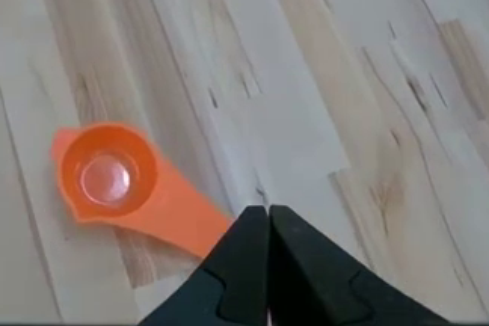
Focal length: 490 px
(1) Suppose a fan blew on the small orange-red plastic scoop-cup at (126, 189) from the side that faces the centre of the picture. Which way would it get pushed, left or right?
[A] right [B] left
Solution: [B] left
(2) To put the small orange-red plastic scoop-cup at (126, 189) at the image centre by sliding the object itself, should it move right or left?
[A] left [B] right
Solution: [B] right
